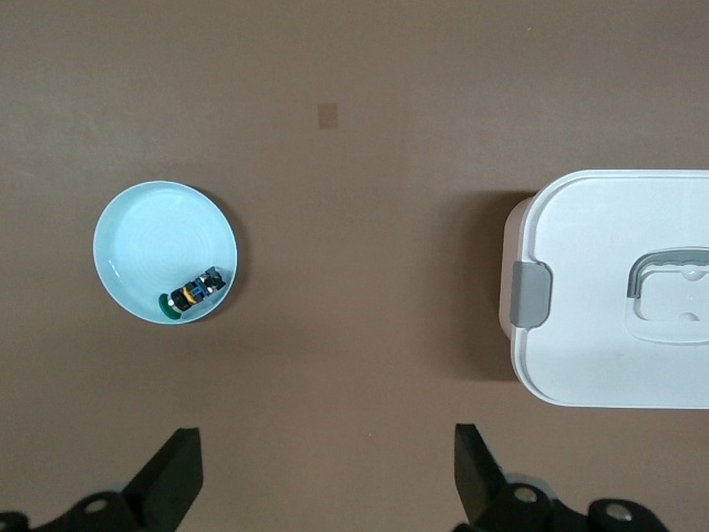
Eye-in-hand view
Who is nearer to the camera, pixel (320, 41) or pixel (47, 413)?
Answer: Pixel (320, 41).
What is the distance between the camera and the blue plate near (164, 267) in millimetres?
Answer: Approx. 568 mm.
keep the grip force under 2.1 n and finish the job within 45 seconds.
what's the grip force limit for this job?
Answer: the grip force has to stay under 2.1 n.
What distance separates pixel (547, 49) from the camera in millimetres?
Answer: Approx. 521 mm.
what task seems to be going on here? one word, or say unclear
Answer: unclear
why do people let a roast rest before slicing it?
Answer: resting helps the meat hold on to its juices when it's cut.
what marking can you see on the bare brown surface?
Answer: a small darker square patch
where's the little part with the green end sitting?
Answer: it's on the light blue plate.
Which object has the greater depth, pixel (552, 236) or pixel (384, 452)?
Answer: Pixel (384, 452).
